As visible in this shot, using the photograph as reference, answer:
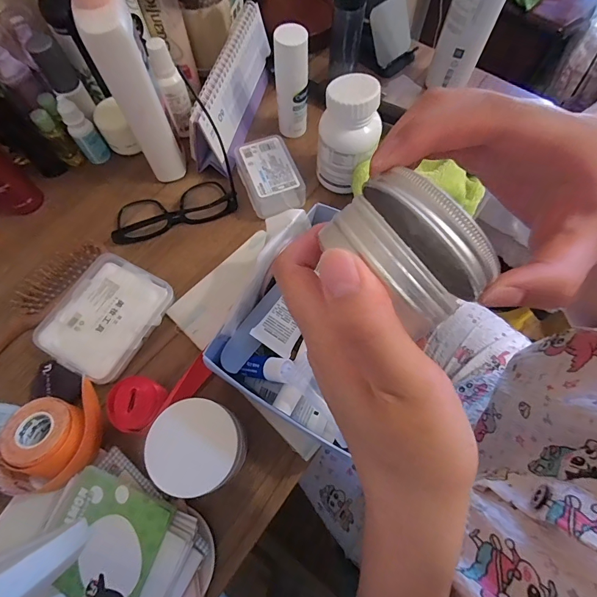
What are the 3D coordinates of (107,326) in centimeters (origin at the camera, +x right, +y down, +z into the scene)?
(-18.4, 2.7, 34.8)

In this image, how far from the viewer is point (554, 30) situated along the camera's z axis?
1015mm

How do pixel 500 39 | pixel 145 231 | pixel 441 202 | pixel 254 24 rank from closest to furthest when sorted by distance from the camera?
1. pixel 441 202
2. pixel 145 231
3. pixel 254 24
4. pixel 500 39

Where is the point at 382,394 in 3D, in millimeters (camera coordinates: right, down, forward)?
(31, 36, 135)

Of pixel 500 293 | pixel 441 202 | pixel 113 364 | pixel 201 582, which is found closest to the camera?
pixel 441 202

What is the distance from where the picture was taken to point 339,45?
470 mm

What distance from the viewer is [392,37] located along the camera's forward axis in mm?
512

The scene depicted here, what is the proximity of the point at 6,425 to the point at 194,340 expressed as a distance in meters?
0.159

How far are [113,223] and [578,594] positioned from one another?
482 millimetres

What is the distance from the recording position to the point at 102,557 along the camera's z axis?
10.75 inches

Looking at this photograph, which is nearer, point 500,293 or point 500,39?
point 500,293

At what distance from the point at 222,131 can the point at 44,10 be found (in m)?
0.205

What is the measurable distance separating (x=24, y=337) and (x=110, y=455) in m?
0.159

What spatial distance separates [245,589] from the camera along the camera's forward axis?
0.731 meters

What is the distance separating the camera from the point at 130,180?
1.467 ft

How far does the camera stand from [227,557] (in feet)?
0.979

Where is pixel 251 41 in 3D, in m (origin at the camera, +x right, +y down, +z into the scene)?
(-0.058, -0.322, 0.451)

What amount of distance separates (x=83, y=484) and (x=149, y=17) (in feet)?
1.546

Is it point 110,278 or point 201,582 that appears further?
point 110,278

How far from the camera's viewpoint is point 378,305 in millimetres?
125

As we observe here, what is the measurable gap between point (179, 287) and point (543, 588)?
36.6 centimetres

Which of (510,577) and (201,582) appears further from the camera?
(201,582)

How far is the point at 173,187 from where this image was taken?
441 millimetres
